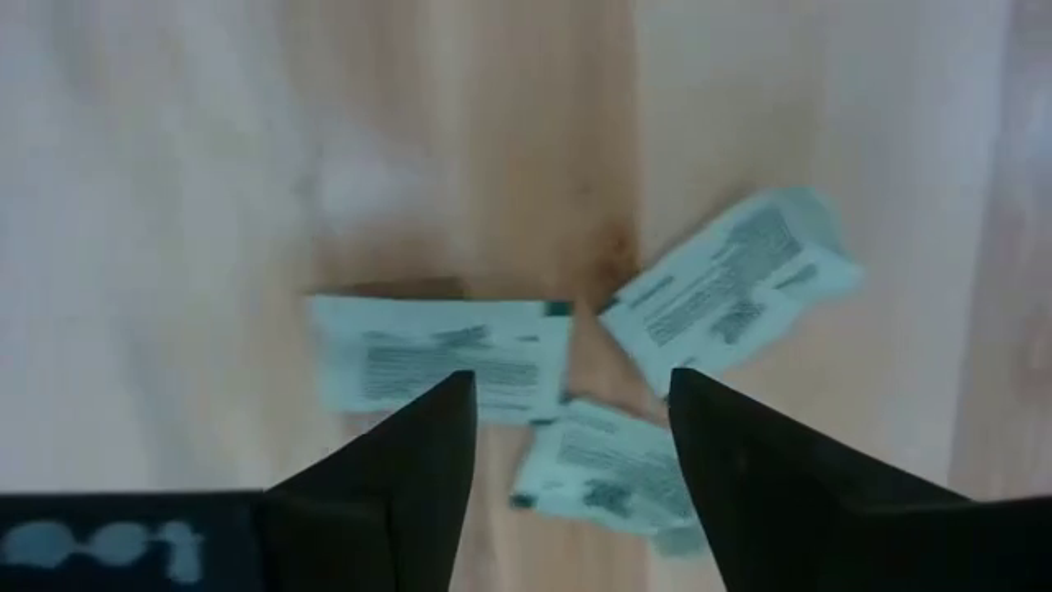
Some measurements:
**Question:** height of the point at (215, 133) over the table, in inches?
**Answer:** roughly 0.0 inches

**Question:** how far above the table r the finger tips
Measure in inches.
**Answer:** roughly 0.9 inches

